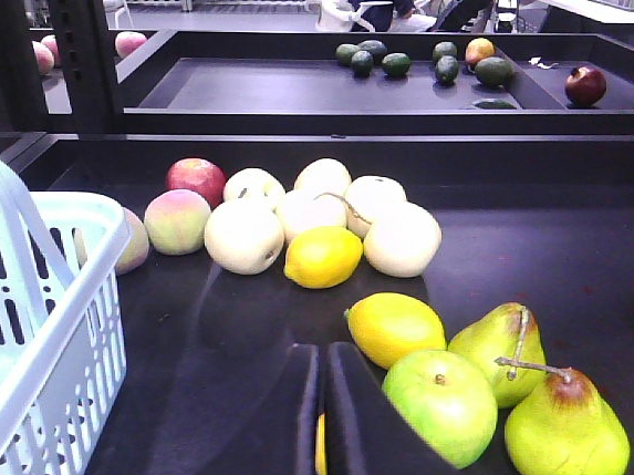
How far ahead, along the approach direction, is the light blue slotted plastic basket seen at (50, 332) from the gripper fingers? Measure in meters. Number only.
Answer: 0.148
Relative to the gripper, how far over to the left or right is the light blue slotted plastic basket seen at (50, 332)? Measure in meters. Number only. Use signs: + is right.
Answer: -0.137
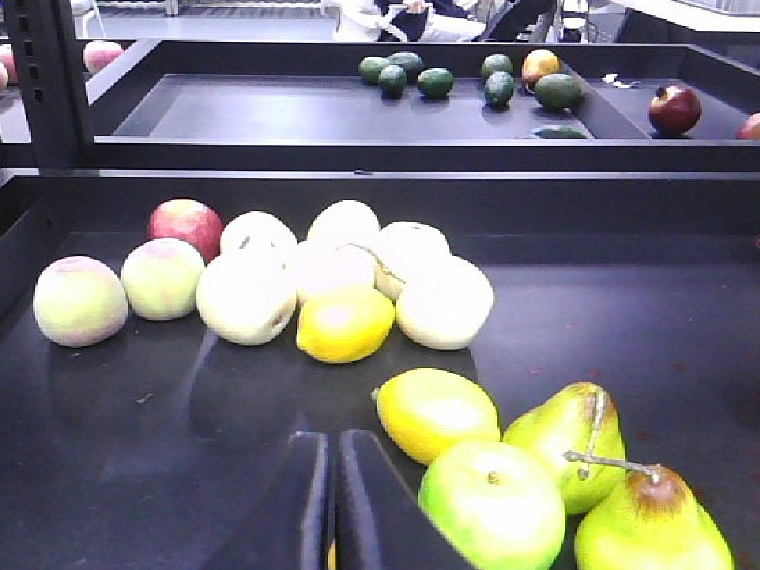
How far ahead, along the approach direction, is the lemon seen at (345, 324) from the gripper fingers? Measure in meters. Number only.
Answer: 0.417
Relative to the gripper, how far over to the left or right is the green apple seen at (493, 512)? Measure in meters. Number only. Count right as positive.
Answer: +0.088
